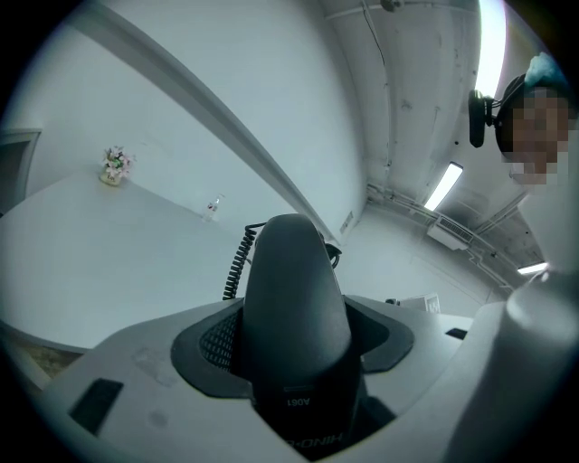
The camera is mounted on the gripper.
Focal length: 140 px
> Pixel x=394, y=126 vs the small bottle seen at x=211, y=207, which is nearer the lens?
the small bottle seen at x=211, y=207
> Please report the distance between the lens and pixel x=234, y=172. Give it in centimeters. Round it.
around 101 cm
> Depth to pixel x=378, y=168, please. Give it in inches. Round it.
around 91 in
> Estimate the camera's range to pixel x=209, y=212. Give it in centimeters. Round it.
around 90 cm
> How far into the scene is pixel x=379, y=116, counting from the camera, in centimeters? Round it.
around 136 cm
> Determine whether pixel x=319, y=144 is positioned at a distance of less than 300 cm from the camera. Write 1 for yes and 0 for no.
1
